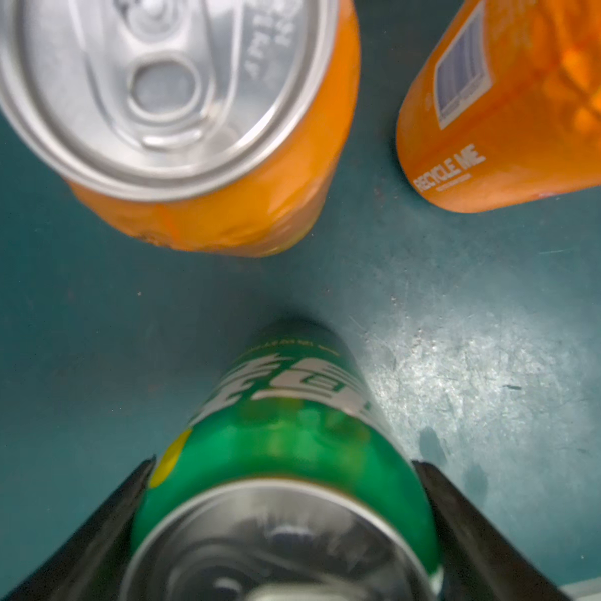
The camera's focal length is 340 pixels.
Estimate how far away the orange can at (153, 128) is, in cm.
5.4
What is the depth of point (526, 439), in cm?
16.5
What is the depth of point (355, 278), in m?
0.162
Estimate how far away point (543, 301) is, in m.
0.159
